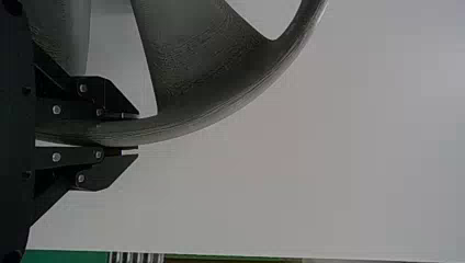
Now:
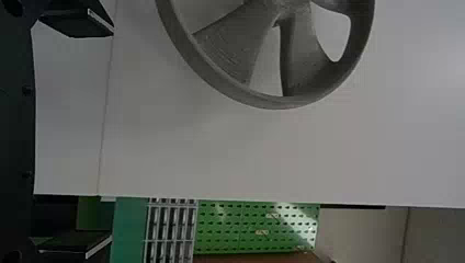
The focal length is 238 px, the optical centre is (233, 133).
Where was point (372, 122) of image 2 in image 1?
[330, 146]
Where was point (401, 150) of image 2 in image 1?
[374, 186]
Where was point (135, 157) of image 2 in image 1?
out of view
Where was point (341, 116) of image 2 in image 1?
[281, 137]
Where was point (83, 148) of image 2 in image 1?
out of view
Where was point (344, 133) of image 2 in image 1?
[286, 161]
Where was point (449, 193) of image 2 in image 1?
[442, 244]
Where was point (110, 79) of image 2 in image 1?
out of view
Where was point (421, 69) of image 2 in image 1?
[412, 71]
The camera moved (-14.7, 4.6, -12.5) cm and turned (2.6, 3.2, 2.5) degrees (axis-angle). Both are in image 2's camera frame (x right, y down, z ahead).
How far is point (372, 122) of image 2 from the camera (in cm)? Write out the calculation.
Match in image 1: (330, 146)
Lens distortion: small
Without the rotation = (330, 146) rotated by (-2.6, -3.2, -2.5) degrees = (316, 153)
Shift in x = 316 - 372 = -56 px
Pixels from centre = 316 - 233 = 83 px
Depth = (focal length × move right - pixels from centre × move ahead) / shift = (238 × (-14.7) - 83 × (-12.5)) / (-56) = (-3498.6 - (-1037.5)) / (-56) = -2461.1 / (-56) = 43.9 cm
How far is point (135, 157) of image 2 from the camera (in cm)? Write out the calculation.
Match in image 1: out of view, so can't triangulate
Estimated depth ≈ 33.6 cm
